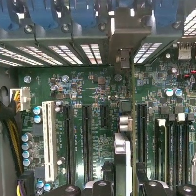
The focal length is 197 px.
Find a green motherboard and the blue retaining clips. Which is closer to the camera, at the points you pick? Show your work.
Green motherboard: at (94, 81), depth ≈ 21.8 cm
Blue retaining clips: at (84, 12), depth ≈ 9.7 cm
Comparison: 9.7 < 21.8
Answer: blue retaining clips
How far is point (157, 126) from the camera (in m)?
0.207
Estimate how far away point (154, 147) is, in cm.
22.3
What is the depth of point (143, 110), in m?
0.216
